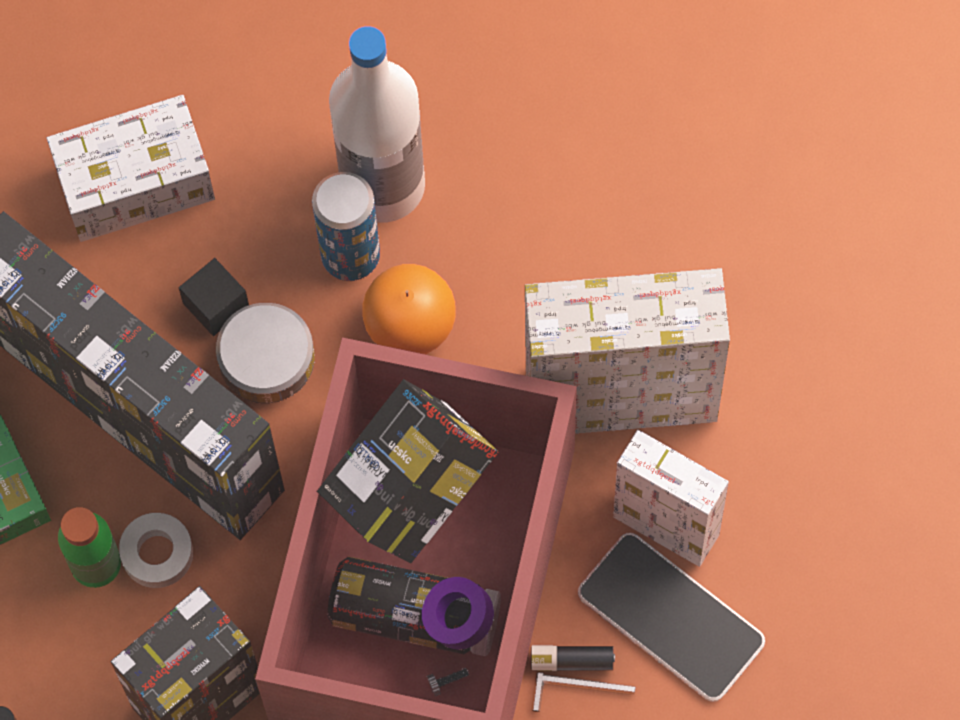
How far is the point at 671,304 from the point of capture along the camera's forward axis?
2831 millimetres

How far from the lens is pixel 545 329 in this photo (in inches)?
111.24

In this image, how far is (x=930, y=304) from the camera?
10.016 ft

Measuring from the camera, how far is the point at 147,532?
297.7cm

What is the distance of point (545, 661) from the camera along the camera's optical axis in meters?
2.930

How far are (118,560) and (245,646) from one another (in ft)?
0.716

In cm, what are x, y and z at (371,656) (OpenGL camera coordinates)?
(-9.3, -25.4, -295.1)

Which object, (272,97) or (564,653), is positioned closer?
(564,653)

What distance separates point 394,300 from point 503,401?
15.7 centimetres

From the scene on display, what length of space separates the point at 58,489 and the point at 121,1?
1.548 feet

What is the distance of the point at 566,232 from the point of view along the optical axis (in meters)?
3.082

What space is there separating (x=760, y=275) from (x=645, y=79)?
21.6 cm

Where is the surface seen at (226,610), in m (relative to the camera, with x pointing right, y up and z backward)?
(-0.219, -0.216, -2.969)

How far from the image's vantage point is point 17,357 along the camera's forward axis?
3038 mm

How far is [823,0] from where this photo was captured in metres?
3.154

